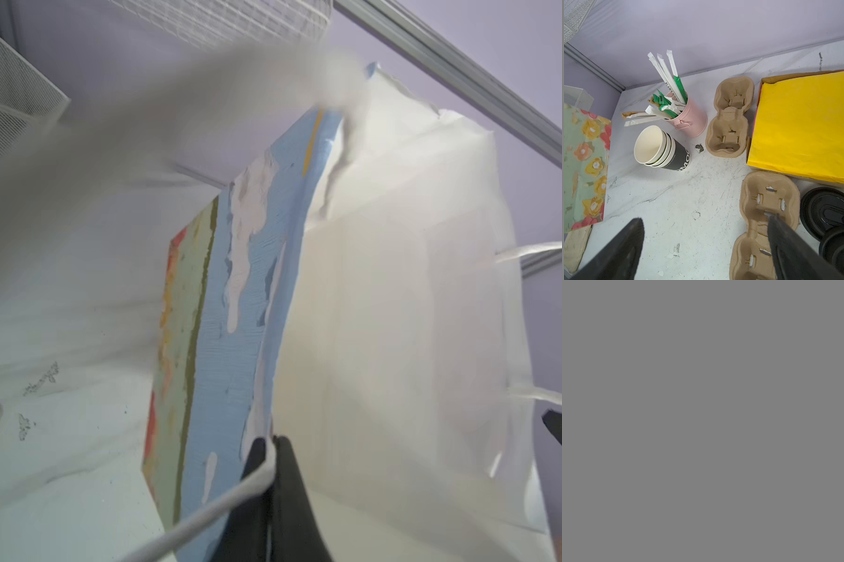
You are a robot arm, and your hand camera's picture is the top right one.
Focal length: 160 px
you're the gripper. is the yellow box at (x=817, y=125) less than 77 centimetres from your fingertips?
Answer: yes
